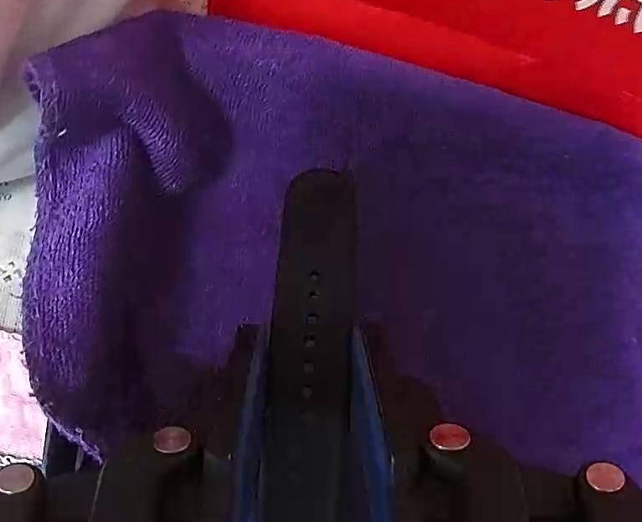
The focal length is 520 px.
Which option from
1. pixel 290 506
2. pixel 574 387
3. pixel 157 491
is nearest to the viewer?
pixel 157 491

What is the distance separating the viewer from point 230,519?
0.068 metres

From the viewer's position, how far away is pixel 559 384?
16.0 cm

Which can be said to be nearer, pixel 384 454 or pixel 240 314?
pixel 384 454

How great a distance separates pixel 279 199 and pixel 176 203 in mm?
33

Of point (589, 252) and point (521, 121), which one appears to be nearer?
point (521, 121)

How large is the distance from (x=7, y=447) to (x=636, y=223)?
236mm

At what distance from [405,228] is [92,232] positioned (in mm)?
95

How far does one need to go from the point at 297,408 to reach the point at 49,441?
0.064m

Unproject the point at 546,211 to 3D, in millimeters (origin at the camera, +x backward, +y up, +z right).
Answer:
(-173, 16, 82)

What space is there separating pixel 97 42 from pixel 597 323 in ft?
0.604

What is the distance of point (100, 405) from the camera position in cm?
10.0

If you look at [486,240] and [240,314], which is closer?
[240,314]

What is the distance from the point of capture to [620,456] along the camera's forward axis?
0.515 feet

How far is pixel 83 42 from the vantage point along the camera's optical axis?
0.102m

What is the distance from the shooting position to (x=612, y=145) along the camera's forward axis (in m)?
0.160

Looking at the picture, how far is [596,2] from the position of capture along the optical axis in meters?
0.113

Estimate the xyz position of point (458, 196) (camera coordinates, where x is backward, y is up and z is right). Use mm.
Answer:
(-165, 21, 45)

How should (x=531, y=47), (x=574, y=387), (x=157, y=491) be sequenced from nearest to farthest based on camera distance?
(x=157, y=491)
(x=531, y=47)
(x=574, y=387)

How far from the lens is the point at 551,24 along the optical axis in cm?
12.5

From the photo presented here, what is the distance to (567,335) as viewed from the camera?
6.53 inches

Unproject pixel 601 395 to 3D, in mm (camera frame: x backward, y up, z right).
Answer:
(-163, -51, 101)

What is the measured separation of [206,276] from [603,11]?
13.5 centimetres
